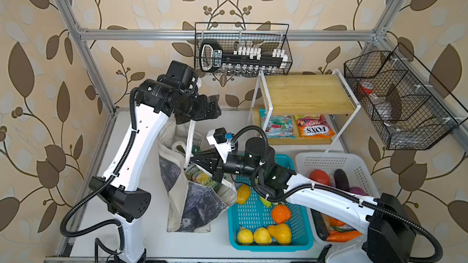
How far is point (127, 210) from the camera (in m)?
0.472
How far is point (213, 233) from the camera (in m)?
0.838
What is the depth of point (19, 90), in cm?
66.9
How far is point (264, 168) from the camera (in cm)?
57.5
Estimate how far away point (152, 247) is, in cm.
86.9
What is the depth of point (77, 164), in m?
0.976
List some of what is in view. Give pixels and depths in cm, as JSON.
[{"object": "red tomato", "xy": [319, 174], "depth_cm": 93.6}, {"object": "white wire shelf rack", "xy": [290, 107], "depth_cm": 77.6}, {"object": "teal candy bag lower shelf", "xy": [278, 127], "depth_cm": 91.0}, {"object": "red Fox's candy bag", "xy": [309, 125], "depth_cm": 91.4}, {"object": "black tool set in basket", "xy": [244, 62], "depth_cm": 85.2}, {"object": "yellow pear", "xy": [282, 232], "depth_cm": 78.1}]
